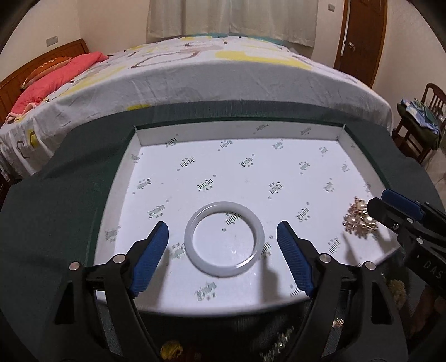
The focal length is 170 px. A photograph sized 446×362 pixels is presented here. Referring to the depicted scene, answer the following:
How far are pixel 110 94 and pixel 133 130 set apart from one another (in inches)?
10.46

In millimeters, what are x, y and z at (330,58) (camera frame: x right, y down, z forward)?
(1258, -1415, 1327)

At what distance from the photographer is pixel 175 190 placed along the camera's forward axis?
0.588 ft

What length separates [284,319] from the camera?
98mm

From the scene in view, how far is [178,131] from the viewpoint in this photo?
0.22 metres

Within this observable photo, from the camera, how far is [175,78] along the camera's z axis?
33.1cm

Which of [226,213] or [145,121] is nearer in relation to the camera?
[226,213]

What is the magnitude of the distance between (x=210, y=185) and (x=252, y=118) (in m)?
0.11

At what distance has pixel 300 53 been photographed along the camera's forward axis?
1339 millimetres

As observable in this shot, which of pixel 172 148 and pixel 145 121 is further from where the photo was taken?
pixel 145 121

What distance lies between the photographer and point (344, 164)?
211 millimetres

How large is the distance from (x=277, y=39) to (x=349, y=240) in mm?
1796

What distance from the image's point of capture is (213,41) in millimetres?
822

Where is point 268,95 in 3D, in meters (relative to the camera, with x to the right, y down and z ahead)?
(0.107, -0.194, 0.357)

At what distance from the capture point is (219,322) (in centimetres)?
9.9

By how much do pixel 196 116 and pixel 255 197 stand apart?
0.20 metres

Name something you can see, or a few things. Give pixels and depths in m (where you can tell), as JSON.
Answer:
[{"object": "shallow white printed box", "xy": [237, 134], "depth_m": 0.229}, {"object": "bed", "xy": [209, 75], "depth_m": 0.332}, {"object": "pale white bangle", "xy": [224, 239]}, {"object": "chair", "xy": [423, 136]}, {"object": "brooch", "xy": [360, 222], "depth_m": 0.140}]

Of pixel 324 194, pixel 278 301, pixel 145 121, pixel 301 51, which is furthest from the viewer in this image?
pixel 301 51
